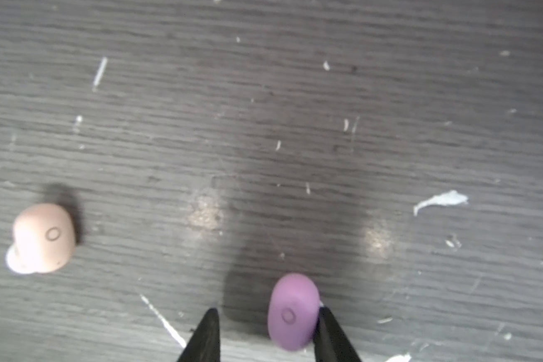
In the approach direction, what's the distance between the fingertips and the peach bud at <41, 237>? (Unit: meters)
0.008 meters
Could you tell me how far to the left or right the lilac bud at <293, 312> is from the fingers? (Unit: meters)
0.009 meters right
State whether the peach bud at <41, 237> appears left or right of the gripper.
left
Find the distance between the lilac bud at <293, 312> and the camera. (Unit: meters)
0.087 meters
